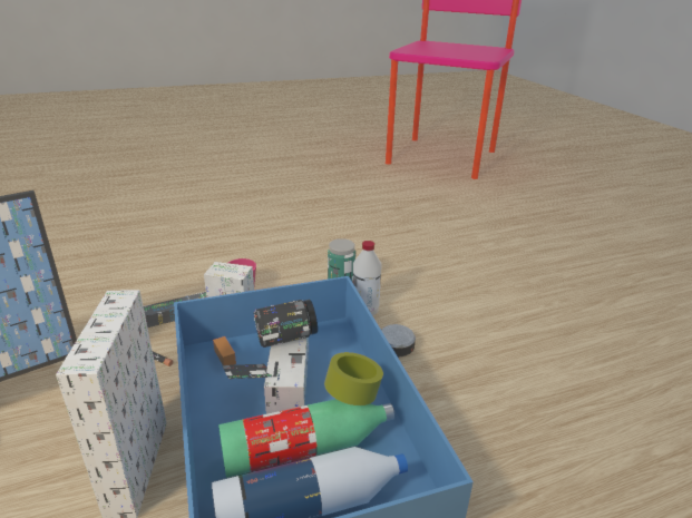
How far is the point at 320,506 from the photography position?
0.818m

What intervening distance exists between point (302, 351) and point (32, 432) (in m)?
0.520

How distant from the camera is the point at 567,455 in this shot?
97.9 centimetres

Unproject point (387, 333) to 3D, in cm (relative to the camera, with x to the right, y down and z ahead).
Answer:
(9.5, 17.2, 122.6)

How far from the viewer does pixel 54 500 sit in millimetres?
884

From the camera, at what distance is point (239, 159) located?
2.321 m

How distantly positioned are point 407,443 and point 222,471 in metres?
0.335

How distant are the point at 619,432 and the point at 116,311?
3.084ft

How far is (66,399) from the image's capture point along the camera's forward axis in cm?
72.4

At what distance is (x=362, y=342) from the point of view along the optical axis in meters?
1.216

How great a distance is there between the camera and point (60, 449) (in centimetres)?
97.3

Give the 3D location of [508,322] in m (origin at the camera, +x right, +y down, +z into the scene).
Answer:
(0.408, 0.159, 1.331)

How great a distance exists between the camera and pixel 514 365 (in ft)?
3.902

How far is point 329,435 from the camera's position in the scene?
0.924 meters

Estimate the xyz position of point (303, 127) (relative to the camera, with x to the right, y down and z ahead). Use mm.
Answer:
(-219, -684, 2770)
